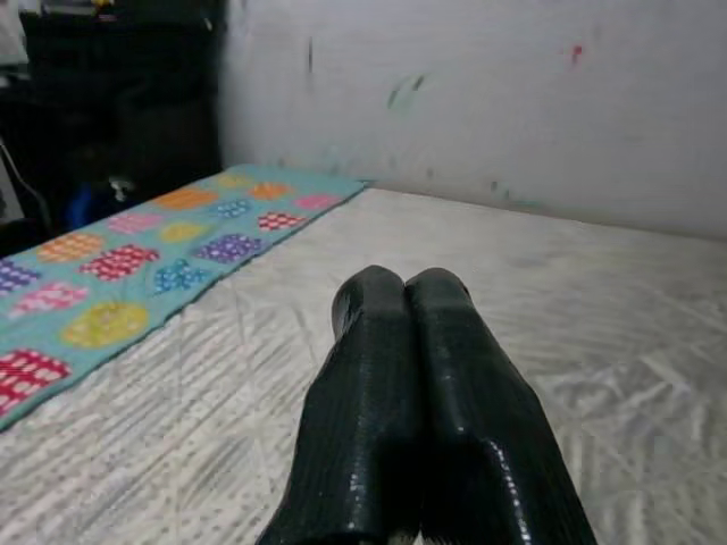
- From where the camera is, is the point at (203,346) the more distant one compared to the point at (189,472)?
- Yes
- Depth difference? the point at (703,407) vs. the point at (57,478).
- 9.3 cm
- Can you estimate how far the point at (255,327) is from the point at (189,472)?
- 28.5 cm
